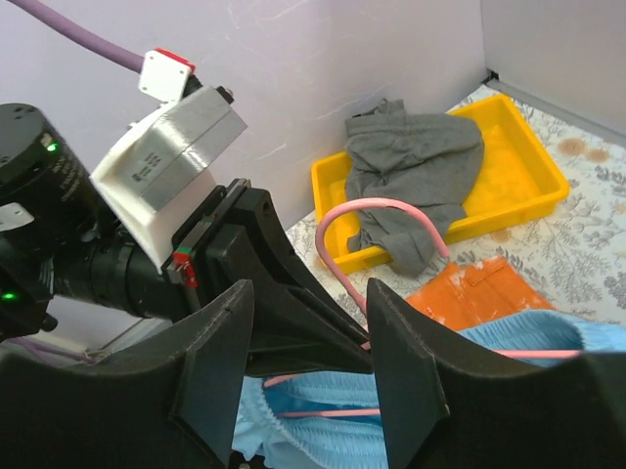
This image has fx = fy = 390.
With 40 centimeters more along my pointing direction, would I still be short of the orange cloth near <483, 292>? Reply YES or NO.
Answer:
NO
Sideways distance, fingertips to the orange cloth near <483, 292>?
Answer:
Right by 23.2 centimeters
